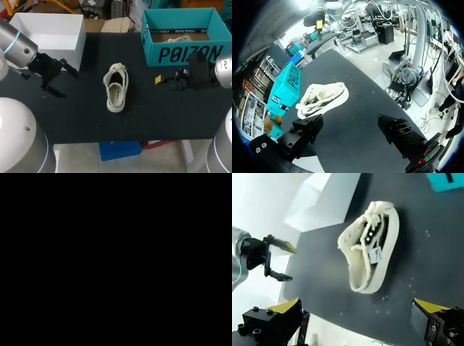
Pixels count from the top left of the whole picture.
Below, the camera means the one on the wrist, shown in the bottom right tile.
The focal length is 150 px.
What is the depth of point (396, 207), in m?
0.427
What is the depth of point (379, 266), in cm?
35.2
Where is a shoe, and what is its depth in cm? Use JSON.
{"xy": [371, 247], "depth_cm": 33.6}
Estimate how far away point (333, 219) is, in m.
0.578
